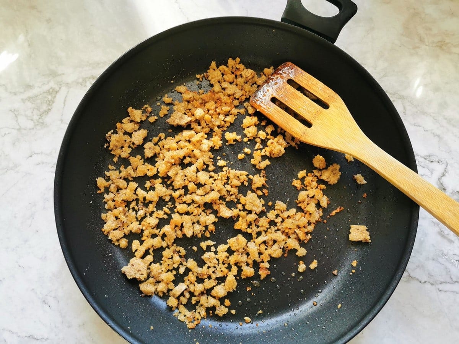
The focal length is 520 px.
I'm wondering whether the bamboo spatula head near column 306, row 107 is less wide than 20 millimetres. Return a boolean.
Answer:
False
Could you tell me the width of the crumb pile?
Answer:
205 millimetres.
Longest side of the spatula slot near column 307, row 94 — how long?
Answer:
47 millimetres.
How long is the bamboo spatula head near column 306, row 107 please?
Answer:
99 millimetres.
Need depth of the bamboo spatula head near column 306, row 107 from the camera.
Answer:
470 millimetres.
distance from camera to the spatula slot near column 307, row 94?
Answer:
498 millimetres.
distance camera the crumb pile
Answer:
473 millimetres.
